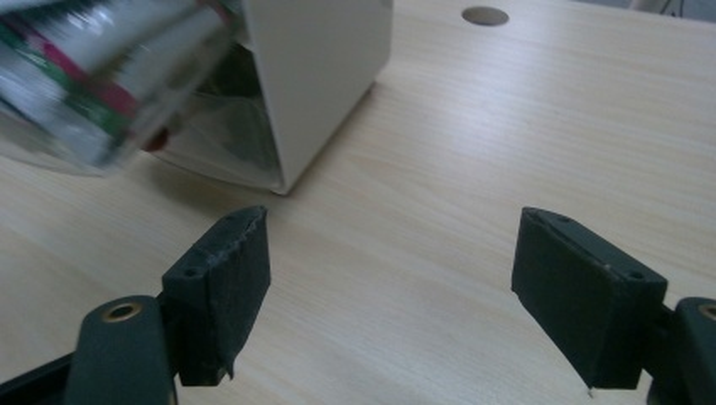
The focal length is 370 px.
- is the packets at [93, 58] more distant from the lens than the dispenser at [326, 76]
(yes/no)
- No
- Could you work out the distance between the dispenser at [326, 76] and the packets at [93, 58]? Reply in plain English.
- They're about 0.122 m apart.
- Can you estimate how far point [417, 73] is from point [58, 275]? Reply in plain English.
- roughly 0.287 m
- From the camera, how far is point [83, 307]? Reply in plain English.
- 0.183 m.
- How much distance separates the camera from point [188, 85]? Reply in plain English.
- Looks like 0.130 m.
